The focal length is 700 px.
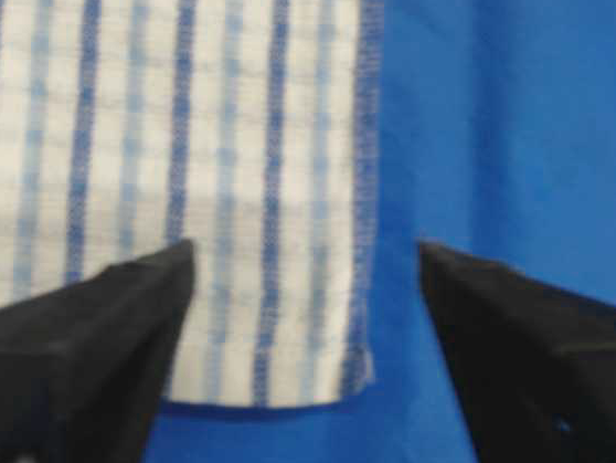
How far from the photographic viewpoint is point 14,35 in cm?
20.3

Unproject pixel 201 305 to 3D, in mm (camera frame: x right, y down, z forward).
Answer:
(-31, 21, 202)

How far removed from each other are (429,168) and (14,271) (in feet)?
0.40

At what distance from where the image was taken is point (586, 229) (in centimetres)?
21.6

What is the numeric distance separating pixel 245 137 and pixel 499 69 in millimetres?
81

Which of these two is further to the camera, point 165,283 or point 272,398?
point 272,398

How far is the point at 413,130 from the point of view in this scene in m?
0.21

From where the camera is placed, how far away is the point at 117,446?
12.4 centimetres

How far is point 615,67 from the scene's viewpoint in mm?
231

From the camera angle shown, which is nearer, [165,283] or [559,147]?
[165,283]

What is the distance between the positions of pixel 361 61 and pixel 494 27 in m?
0.04

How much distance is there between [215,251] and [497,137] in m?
0.09

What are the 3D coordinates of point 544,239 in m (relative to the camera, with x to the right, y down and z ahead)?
(0.071, 0.002, 0.213)

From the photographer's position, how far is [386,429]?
8.34 inches

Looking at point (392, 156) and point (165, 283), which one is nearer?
point (165, 283)

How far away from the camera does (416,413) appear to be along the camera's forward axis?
21.3cm

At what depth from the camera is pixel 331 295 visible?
0.680ft

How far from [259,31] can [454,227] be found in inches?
3.29

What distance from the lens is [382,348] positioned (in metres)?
0.21

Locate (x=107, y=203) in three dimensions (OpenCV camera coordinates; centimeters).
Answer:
(-5.8, -0.8, 20.0)
